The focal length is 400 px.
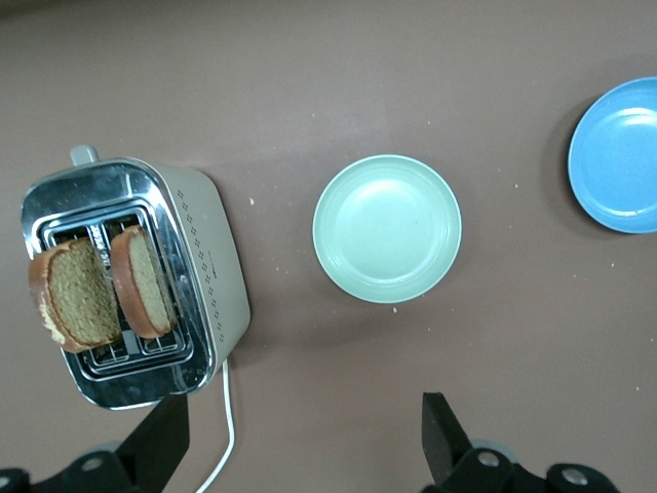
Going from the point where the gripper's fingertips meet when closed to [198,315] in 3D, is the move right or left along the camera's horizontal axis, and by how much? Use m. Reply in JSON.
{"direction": "left", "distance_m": 0.123}

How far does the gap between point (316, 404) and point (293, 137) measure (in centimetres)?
39.2

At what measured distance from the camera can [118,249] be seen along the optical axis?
0.351m

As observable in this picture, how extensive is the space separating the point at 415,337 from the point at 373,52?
399 mm

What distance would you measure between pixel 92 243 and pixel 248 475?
438 mm

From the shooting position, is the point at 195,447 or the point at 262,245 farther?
the point at 195,447

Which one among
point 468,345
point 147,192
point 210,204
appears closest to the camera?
point 147,192

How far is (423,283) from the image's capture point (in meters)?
0.551

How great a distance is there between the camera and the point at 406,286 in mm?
555

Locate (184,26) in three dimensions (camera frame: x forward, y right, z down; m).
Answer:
(0.528, -0.198, -0.301)

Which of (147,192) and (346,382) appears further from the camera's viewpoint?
(346,382)

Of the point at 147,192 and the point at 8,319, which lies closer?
the point at 147,192

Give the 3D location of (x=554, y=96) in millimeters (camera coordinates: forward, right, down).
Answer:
(528, 298, -207)

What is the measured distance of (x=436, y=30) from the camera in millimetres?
521

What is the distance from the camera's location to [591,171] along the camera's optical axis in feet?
1.731

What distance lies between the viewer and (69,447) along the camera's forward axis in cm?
61.7

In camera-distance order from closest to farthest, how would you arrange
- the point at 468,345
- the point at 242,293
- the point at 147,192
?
the point at 147,192, the point at 242,293, the point at 468,345

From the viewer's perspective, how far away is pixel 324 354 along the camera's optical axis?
587 millimetres

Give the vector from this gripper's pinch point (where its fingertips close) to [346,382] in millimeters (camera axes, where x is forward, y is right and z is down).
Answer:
(428, 32, 134)

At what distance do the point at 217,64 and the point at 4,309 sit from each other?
0.480 meters

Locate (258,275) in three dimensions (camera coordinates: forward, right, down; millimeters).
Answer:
(573, -106, 36)

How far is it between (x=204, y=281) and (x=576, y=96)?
53.0cm

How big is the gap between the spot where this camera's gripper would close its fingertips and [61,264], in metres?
0.317

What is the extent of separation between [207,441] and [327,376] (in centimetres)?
21.5

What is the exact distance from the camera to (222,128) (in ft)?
1.790

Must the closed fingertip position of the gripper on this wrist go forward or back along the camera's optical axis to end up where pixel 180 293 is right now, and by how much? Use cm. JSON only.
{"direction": "forward", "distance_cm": 22.8}

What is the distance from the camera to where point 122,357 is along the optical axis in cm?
40.2
